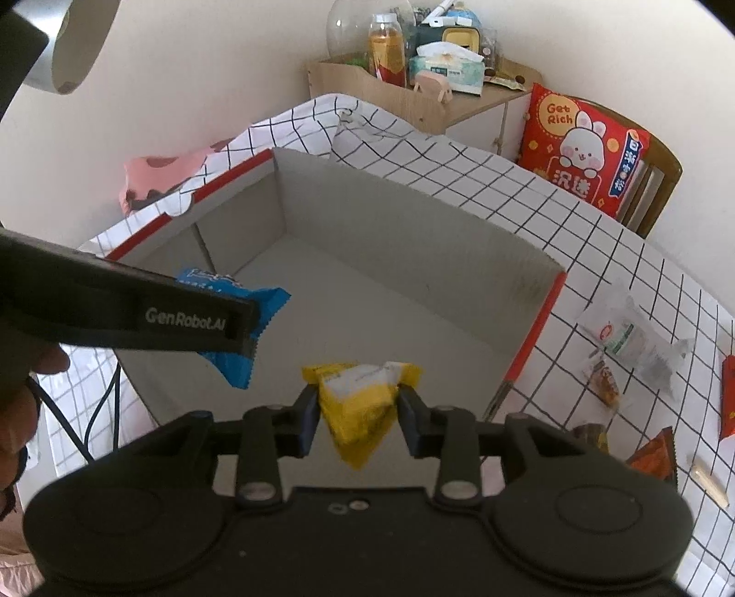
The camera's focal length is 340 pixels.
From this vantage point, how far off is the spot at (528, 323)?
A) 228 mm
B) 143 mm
A)
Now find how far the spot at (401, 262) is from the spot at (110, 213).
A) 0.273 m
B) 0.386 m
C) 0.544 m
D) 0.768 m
C)
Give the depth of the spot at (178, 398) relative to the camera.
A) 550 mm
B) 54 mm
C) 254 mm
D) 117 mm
C)
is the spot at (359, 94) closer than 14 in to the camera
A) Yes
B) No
B)
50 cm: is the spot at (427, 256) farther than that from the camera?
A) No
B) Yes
A)
